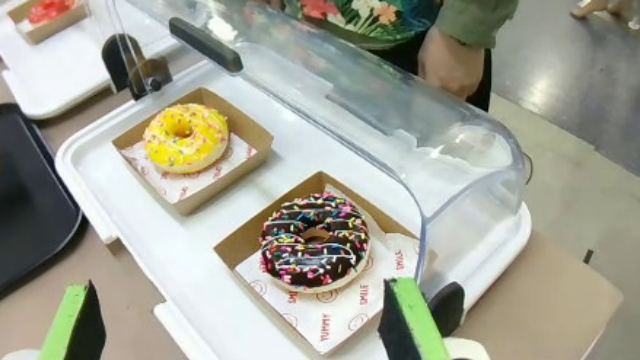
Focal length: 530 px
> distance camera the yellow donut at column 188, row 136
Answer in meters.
0.581 meters
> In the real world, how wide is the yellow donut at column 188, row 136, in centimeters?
9.4 centimeters
